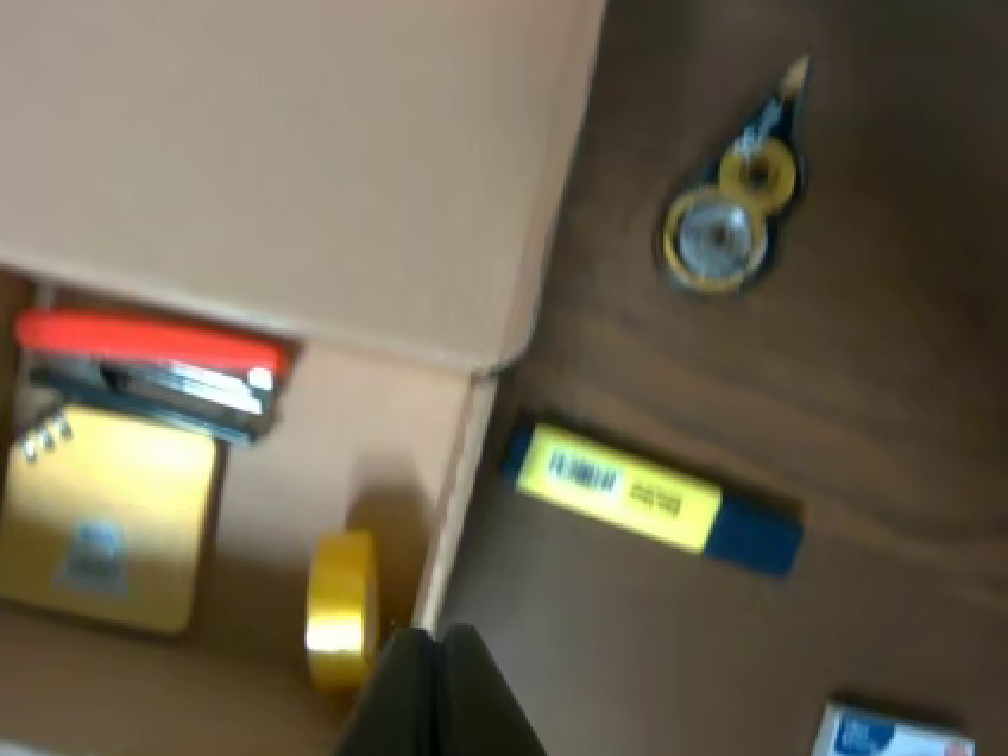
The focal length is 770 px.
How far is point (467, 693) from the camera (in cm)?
7.3
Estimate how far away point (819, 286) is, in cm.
30.1
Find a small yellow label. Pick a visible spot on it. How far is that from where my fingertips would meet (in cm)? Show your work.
Where the fingertips would meet: at (423, 686), depth ≈ 9.5 cm
Small yellow label: at (583, 476), depth ≈ 29.3 cm
Ahead = object depth − fingertip depth = 29.3 − 9.5 = 19.8 cm
Right of the fingertips ≈ 6.0 cm
Down from the fingertips ≈ -0.7 cm
Distance = √(ahead² + right² + down²) = √(19.8² + 6.0² + (-0.7)²) = 20.7 cm
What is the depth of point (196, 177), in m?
0.214
